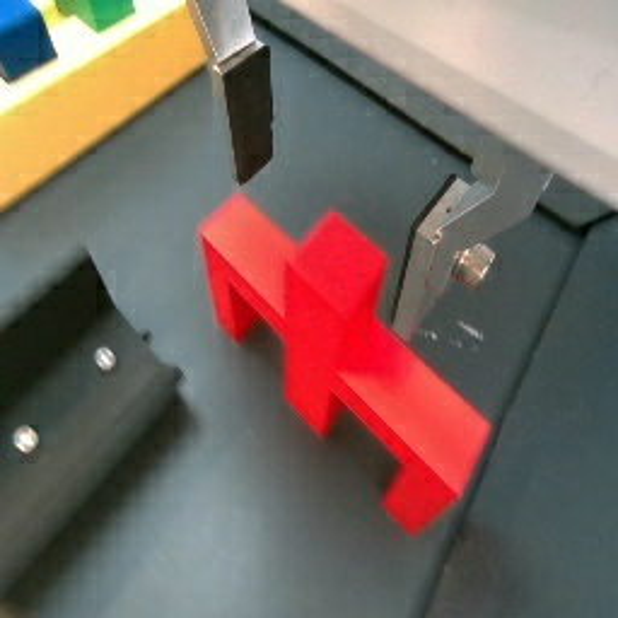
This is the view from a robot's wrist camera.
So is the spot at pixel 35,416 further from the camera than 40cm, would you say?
no
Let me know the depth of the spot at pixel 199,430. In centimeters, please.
22.4cm, roughly.
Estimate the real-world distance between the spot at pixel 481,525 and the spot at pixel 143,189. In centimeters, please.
About 29.5cm.
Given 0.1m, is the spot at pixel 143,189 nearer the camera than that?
no
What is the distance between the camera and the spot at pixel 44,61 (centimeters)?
I'd say 28.1cm.
